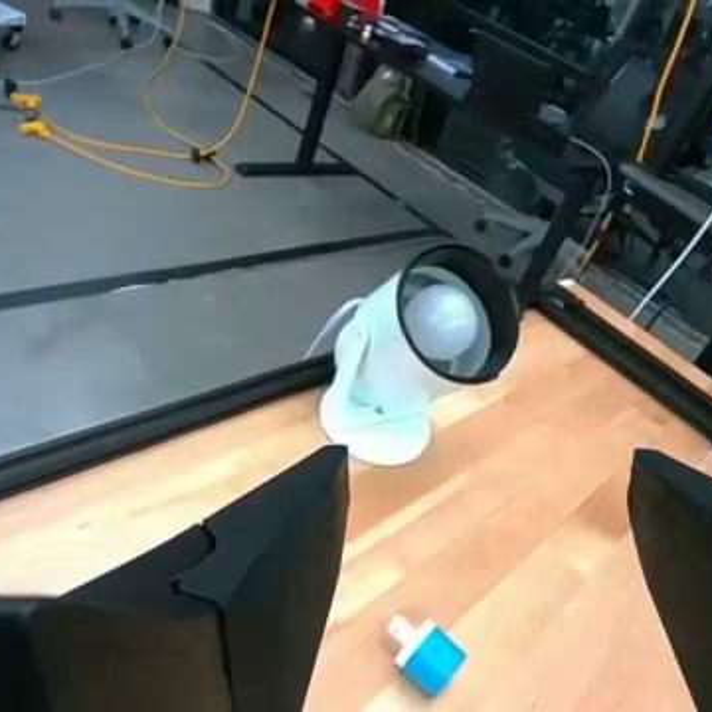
1. I need the width of the small blue-and-white plug block located at (432, 655). In centimeters, please.
roughly 3.4 centimeters
2. What is the true length of the small blue-and-white plug block located at (432, 655), not its size in pixels? In centimeters, please.
Roughly 5.2 centimeters.
3. camera to the small blue-and-white plug block located at (432, 655) distance pls
In centimeters, please.
The small blue-and-white plug block located at (432, 655) sits about 39.7 centimeters away.
